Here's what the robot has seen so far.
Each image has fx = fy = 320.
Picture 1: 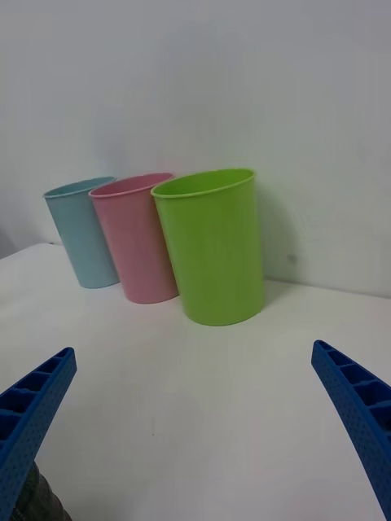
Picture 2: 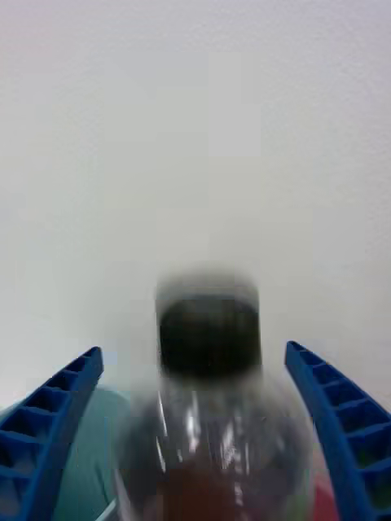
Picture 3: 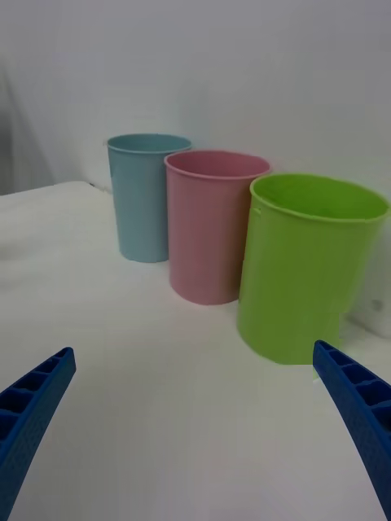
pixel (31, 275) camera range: 0.606 metres
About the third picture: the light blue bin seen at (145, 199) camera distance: 0.583 metres
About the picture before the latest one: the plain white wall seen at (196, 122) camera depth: 0.200 metres
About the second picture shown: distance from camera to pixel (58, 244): 0.313 metres
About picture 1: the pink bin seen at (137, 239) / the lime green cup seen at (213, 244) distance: 0.170 metres
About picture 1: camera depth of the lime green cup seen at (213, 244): 0.469 metres
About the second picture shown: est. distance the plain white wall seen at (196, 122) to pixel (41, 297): 0.263 metres
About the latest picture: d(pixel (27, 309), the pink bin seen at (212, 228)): 0.331 metres
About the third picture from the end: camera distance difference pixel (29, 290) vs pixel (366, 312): 0.322 metres
